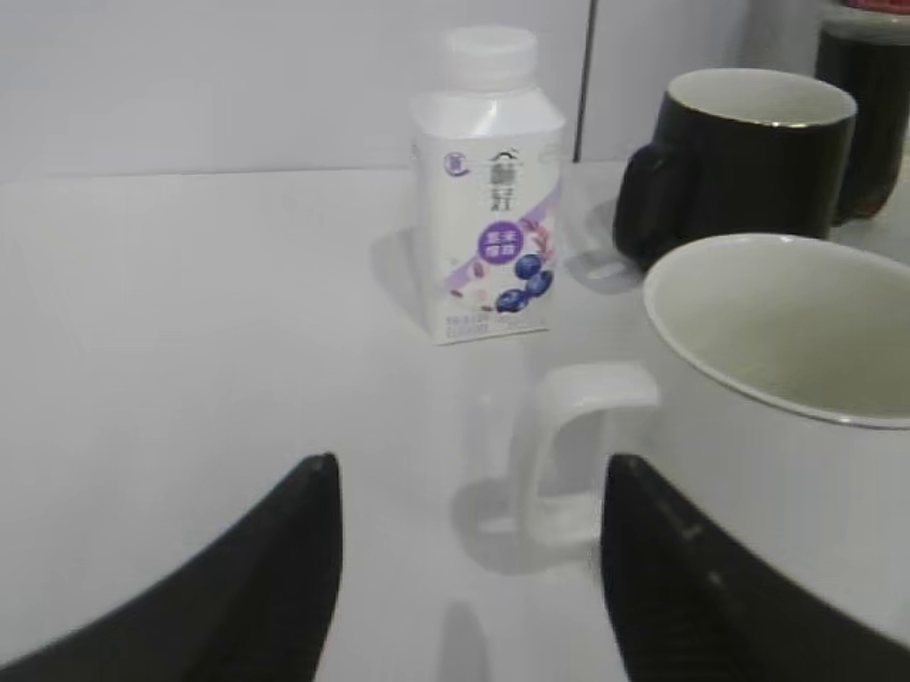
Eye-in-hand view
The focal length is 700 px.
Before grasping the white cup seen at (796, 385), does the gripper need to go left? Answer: no
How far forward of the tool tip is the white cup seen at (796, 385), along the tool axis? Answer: It's 9.1 cm.
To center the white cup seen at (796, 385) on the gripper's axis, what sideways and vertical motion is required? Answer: It's 10.0 cm right and 2.3 cm down.
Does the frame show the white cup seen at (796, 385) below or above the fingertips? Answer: In the frame, the white cup seen at (796, 385) is above the fingertips.
